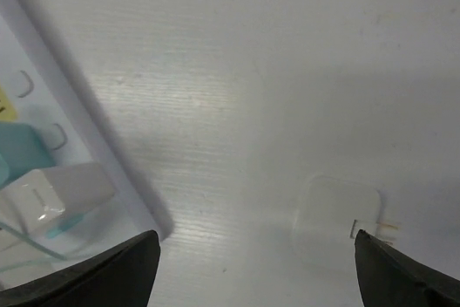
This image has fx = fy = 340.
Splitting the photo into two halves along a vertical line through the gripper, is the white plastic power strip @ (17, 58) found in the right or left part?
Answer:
Left.
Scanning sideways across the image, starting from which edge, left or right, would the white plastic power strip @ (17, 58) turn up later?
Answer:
Right.
